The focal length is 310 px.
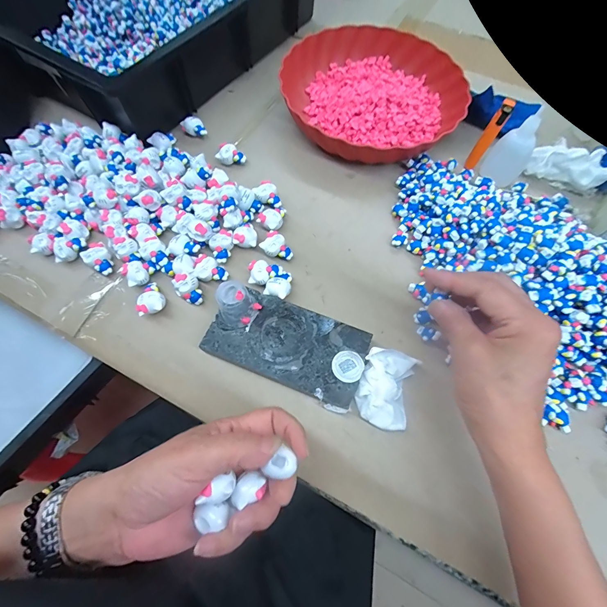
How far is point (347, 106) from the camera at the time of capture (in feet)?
1.37

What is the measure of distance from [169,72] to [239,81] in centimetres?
13.8

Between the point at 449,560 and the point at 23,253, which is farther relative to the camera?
the point at 23,253

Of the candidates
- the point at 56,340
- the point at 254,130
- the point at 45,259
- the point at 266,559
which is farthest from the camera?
the point at 56,340

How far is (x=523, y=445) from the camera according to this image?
0.19m

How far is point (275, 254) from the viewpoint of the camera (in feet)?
1.09

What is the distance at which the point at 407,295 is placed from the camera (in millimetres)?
329

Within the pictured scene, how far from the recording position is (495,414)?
7.76 inches

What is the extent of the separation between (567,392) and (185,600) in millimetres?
348

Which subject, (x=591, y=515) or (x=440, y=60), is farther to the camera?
(x=440, y=60)

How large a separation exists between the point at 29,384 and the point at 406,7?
96.6 cm

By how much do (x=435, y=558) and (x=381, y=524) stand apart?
1.88 inches

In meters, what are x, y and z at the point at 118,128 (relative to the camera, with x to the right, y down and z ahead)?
(-0.238, -0.226, 0.398)

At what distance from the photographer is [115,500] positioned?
0.634 ft

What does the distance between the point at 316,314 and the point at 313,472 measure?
141 mm

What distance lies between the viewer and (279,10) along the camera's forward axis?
18.64 inches

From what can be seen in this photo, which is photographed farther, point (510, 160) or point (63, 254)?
point (510, 160)

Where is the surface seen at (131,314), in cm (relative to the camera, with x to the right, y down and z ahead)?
(-17.7, 1.1, 31.7)

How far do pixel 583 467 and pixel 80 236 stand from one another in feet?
1.75

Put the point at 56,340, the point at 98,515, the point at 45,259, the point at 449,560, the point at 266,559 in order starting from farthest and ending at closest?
1. the point at 56,340
2. the point at 45,259
3. the point at 266,559
4. the point at 449,560
5. the point at 98,515

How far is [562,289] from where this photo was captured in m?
0.29

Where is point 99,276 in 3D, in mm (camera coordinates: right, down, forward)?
(-216, -29, 326)

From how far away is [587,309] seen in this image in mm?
283
